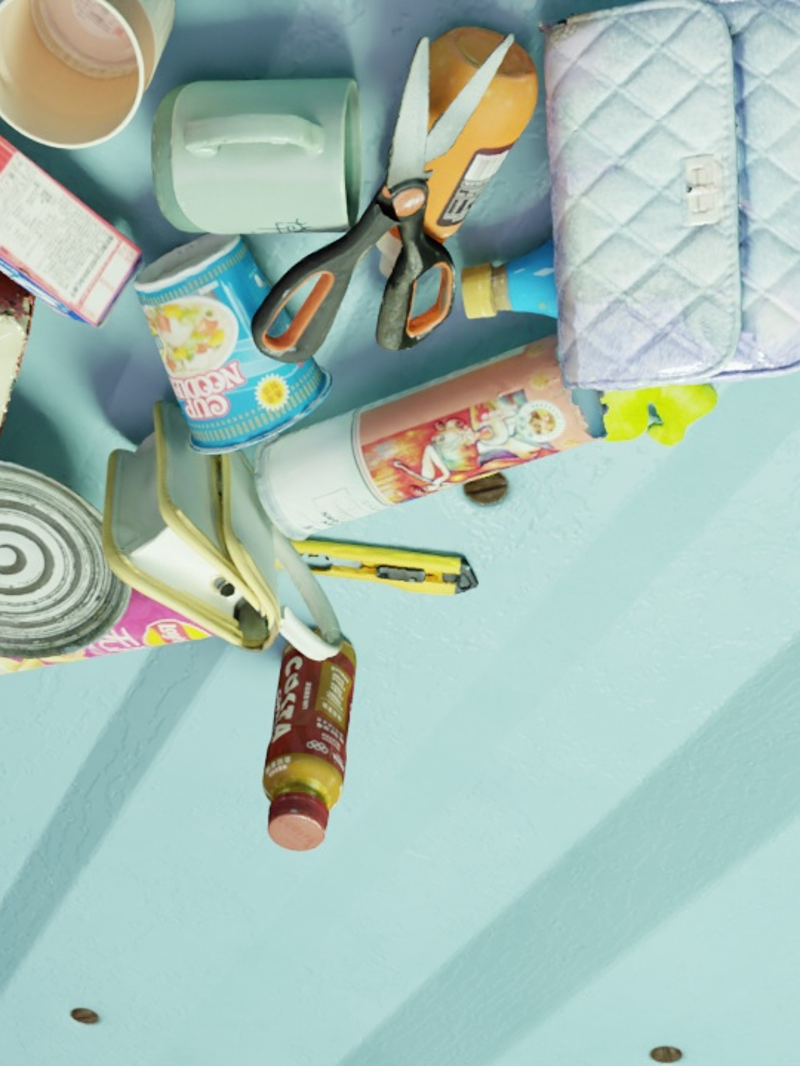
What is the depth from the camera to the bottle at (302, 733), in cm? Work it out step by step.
Edges: (318, 660), (294, 851)
Physical size across the line of sight ≈ 13.7 cm
Apparent size = √((318 − 294)² + (851 − 660)²) = 193 px
Focal length ≈ 1360 px
Depth = focal length × physical size ÷ apparent size = 1360 × 13.7 ÷ 193 = 96.5 cm
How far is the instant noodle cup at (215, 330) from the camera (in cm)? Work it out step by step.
Edges: (176, 247), (272, 437)
Physical size across the line of sight ≈ 12.9 cm
Apparent size = √((272 − 176)² + (437 − 247)²) = 213 px
Depth = focal length × physical size ÷ apparent size = 1360 × 12.9 ÷ 213 = 82.4 cm
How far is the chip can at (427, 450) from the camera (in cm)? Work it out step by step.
Edges: (261, 503), (595, 394)
Physical size across the line of sight ≈ 21.8 cm
Apparent size = √((595 − 261)² + (503 − 394)²) = 351 px
Depth = focal length × physical size ÷ apparent size = 1360 × 21.8 ÷ 351 = 84.5 cm
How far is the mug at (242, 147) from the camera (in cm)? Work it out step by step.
Edges: (152, 157), (359, 157)
Physical size across the line of sight ≈ 11.2 cm
Apparent size = 359 − 152 = 207 px
Depth = focal length × physical size ÷ apparent size = 1360 × 11.2 ÷ 207 = 73.6 cm
